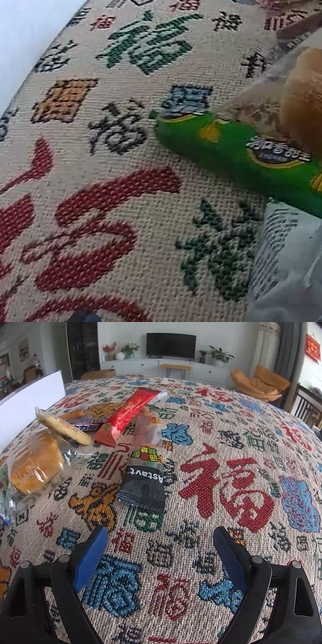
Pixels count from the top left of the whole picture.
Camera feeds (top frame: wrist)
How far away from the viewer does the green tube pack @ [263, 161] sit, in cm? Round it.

13cm

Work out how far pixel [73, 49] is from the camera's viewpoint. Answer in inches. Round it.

9in

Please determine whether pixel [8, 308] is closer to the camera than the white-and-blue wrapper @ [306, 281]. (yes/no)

no

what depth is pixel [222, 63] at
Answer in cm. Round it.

19cm

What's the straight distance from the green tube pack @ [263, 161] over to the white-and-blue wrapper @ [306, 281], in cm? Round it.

5cm

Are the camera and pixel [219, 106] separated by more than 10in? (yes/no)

no

